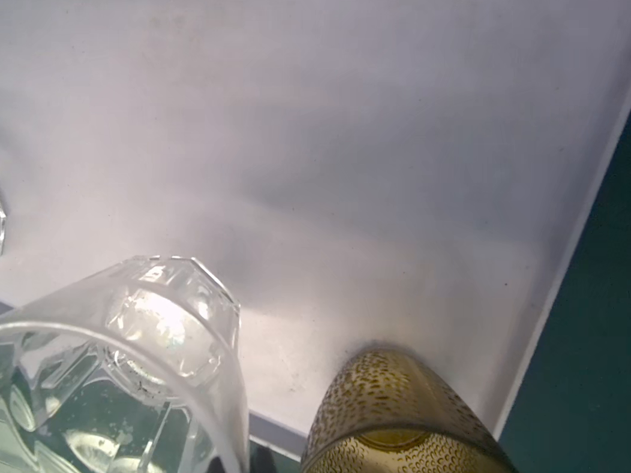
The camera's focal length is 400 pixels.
* **lens-to-spot at (405, 250) distance:** 0.218 m
* **the spot at (514, 33) range from camera:** 0.206 m
* **camera range to the spot at (505, 195):** 0.212 m
* **distance from the spot at (298, 5) to the spot at (405, 250):** 0.128 m
* **the spot at (298, 5) range from camera:** 0.211 m
* **true distance the spot at (435, 107) to the spot at (625, 291):** 0.114 m
